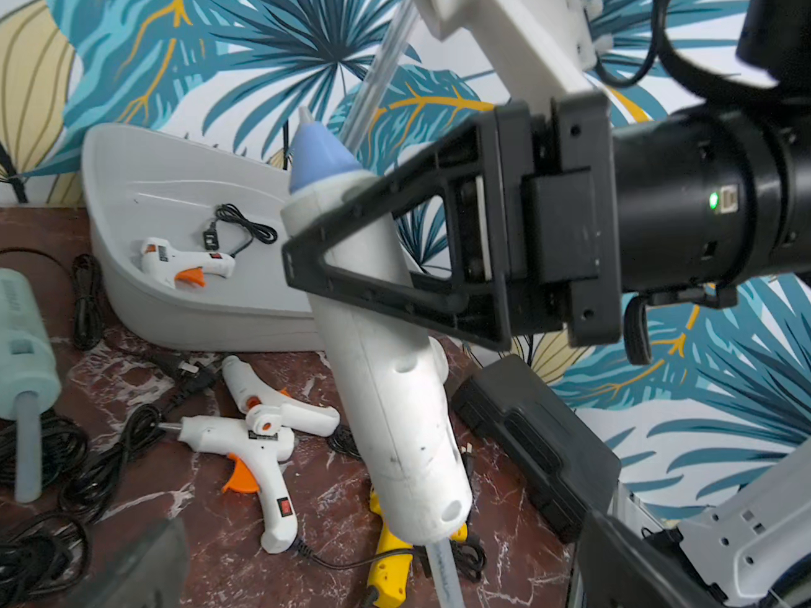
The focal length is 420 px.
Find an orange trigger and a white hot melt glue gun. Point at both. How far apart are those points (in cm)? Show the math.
Orange trigger: pixel (241, 483), depth ≈ 36.2 cm
White hot melt glue gun: pixel (167, 264), depth ≈ 48.9 cm
Difference in the image plane ≈ 22.8 cm
Depth difference = 48.9 − 36.2 = 12.7 cm
Straight-line distance = √(difference in the image plane² + depth difference²) = √(22.8² + 12.7²) = 26.1 cm
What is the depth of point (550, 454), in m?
0.57
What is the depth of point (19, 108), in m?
0.45
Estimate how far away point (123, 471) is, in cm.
31.9
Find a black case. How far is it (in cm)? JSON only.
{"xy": [505, 403], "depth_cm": 59.0}
